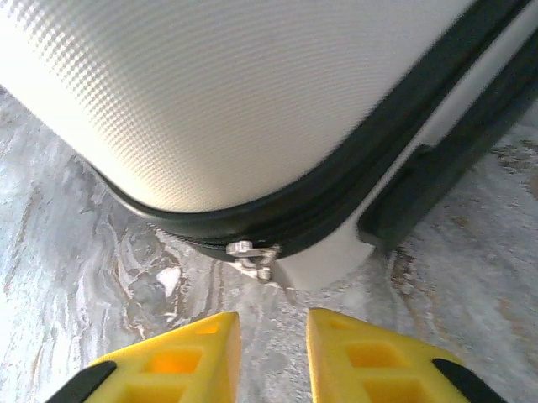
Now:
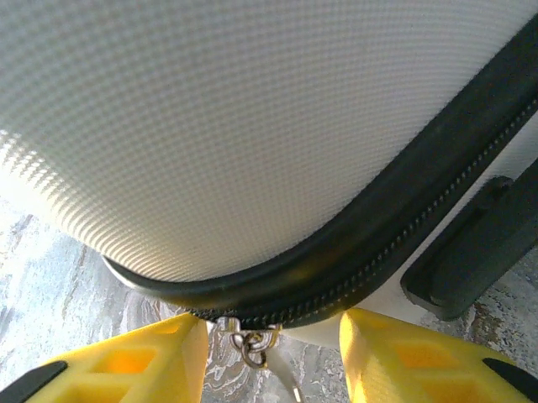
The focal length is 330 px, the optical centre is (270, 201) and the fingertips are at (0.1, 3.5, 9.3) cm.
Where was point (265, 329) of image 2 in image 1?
[269, 248]
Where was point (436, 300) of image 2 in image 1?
[380, 233]
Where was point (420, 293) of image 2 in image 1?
[369, 230]
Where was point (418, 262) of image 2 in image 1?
[370, 207]
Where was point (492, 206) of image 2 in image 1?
[419, 165]
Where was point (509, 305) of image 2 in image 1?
[419, 246]
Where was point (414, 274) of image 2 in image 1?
[367, 216]
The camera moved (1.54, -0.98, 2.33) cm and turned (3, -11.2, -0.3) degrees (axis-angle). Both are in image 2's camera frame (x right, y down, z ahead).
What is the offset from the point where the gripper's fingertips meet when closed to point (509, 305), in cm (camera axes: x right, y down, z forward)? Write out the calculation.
Match in image 1: (419, 246)
Lens distortion: small
Corrected for the turn = (419, 246) rotated by (-3, 11.2, 0.3) degrees = (507, 271)
Shift in y = 271 − 305 = -34 px
Pixels from centre = 271 − 201 = 70 px
Depth = (focal length × move down − pixels from centre × move ahead) ÷ shift = (330 × (-0.98) − 70 × 2.33) ÷ (-34) = (-323.4 − 163.1) ÷ (-34) = -486.5 ÷ (-34) = 14.3 cm
Right of the camera ≈ 10.6 cm
Down from the camera ≈ 4.6 cm
From the fingertips = (right, down, depth) − fingertips = (10.6, 4.6, 14.3) − (0.1, 3.5, 9.3) = (10.5, 1.1, 5.0) cm
Between the fingers? no
